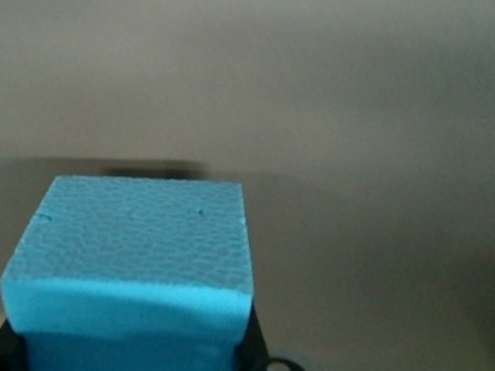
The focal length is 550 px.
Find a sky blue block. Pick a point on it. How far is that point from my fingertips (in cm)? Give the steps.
Where the fingertips would meet: at (136, 337), depth ≈ 16.4 cm
Sky blue block: at (127, 279), depth ≈ 12.6 cm
Ahead = object depth - fingertip depth = 12.6 - 16.4 = -3.8 cm
Right of the fingertips ≈ 0.0 cm
Down from the fingertips ≈ -2.8 cm
Total distance = √(ahead² + right² + down²) = √((-3.8)² + 0.0² + (-2.8)²) = 4.7 cm
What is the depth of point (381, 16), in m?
0.18
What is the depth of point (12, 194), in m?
0.20
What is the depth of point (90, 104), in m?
0.19
